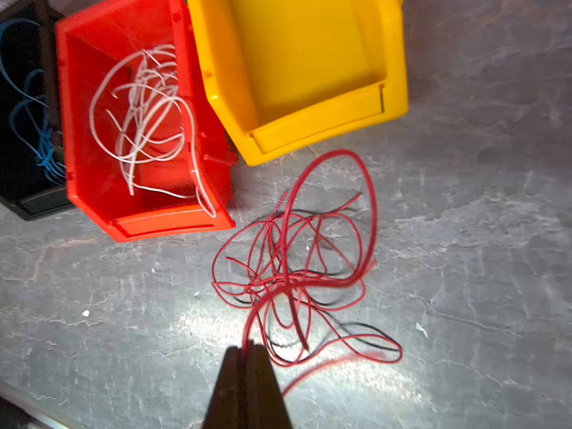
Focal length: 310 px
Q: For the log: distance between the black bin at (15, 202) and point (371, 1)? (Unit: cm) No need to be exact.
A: 36
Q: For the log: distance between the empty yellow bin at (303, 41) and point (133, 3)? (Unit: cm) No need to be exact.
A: 14
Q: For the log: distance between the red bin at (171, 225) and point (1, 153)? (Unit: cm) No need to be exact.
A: 20
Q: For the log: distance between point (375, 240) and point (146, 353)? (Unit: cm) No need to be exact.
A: 24
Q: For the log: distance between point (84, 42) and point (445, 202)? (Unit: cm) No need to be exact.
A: 32
